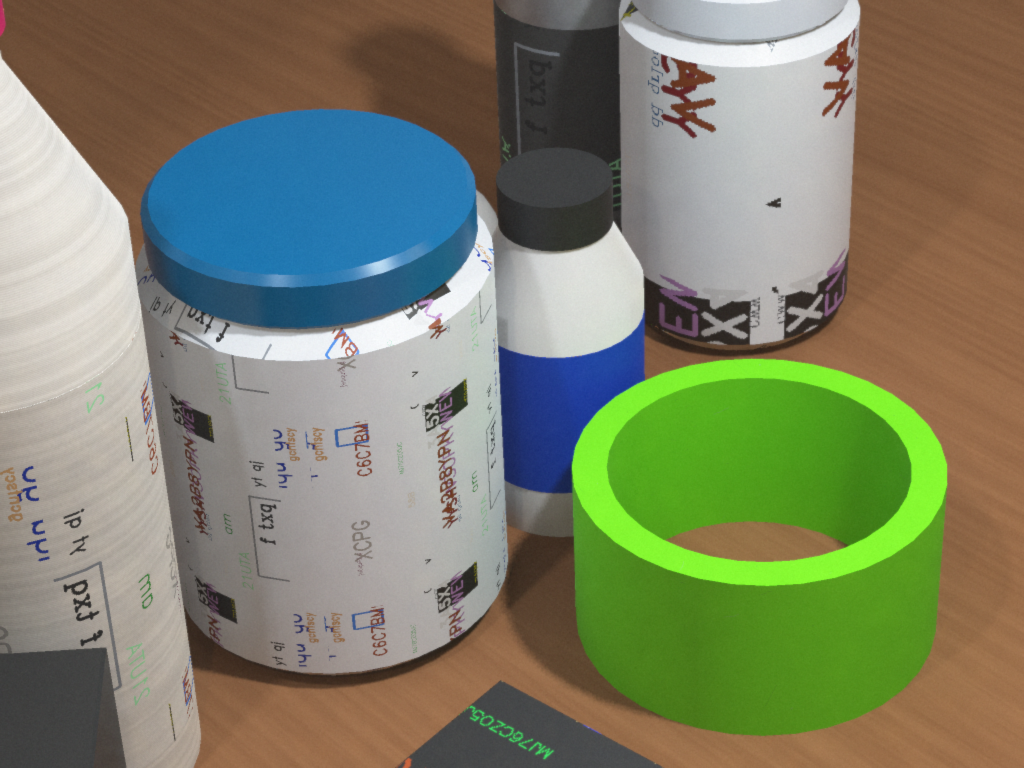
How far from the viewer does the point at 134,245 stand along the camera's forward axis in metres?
0.833

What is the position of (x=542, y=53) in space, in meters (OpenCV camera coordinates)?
(0.009, -0.100, 0.780)

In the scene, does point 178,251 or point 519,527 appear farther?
point 519,527

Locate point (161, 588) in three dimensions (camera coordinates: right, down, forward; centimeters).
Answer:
(-8.1, 4.7, 59.9)

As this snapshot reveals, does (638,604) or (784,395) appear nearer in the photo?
(638,604)

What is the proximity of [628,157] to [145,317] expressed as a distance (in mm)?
187

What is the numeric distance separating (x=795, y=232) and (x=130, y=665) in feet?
0.823

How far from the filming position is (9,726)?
55.6 centimetres

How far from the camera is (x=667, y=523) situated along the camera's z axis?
2.291 feet

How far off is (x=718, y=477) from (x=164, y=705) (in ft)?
0.555

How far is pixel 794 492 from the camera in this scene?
0.697 metres

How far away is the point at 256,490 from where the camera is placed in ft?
2.041

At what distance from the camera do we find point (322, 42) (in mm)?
942

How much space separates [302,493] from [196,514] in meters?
0.035

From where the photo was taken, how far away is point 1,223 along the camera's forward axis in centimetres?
52.9

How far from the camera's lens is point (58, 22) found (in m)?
0.963

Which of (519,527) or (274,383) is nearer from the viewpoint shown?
(274,383)
